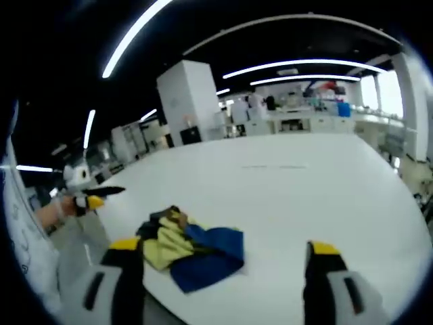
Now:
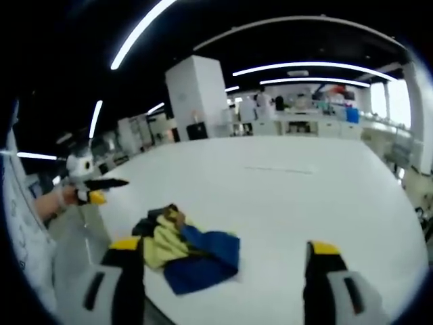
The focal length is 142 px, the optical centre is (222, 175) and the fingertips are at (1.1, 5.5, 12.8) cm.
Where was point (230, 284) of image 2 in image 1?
[237, 277]
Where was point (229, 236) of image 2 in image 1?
[233, 231]
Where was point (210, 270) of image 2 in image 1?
[216, 266]
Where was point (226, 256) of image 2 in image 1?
[231, 250]
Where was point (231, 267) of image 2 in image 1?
[237, 260]
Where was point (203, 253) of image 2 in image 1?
[208, 250]
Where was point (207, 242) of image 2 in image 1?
[212, 238]
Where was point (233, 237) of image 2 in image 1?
[237, 231]
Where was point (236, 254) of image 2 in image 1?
[241, 248]
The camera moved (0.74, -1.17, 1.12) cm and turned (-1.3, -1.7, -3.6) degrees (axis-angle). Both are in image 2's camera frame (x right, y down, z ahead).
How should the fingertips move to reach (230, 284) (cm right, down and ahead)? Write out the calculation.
Match in image 1: (237, 277)
Lens distortion: too large to triangulate
Estimated depth ≈ 19.3 cm
Right of the camera ≈ 1.4 cm
Down from the camera ≈ 18.8 cm
Offset = (right, down, depth) - fingertips = (1.4, 18.8, 19.3) - (1.1, 5.5, 12.8) = (0.3, 13.3, 6.5) cm
Would closing now pinch that exact spot? no
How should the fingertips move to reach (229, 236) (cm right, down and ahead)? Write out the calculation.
Match in image 1: (233, 231)
Lens distortion: small
Corrected for the turn = (233, 231) rotated by (1.3, 1.7, 3.6) degrees = (234, 228)
Parallax in y = 228 - 236 = -8 px, too small to triangulate
Estimated depth ≈ 24.5 cm
Right of the camera ≈ 1.2 cm
Down from the camera ≈ 11.3 cm
Offset = (right, down, depth) - fingertips = (1.2, 11.3, 24.5) - (1.1, 5.5, 12.8) = (0.1, 5.8, 11.7) cm
Would closing now pinch that exact spot? no
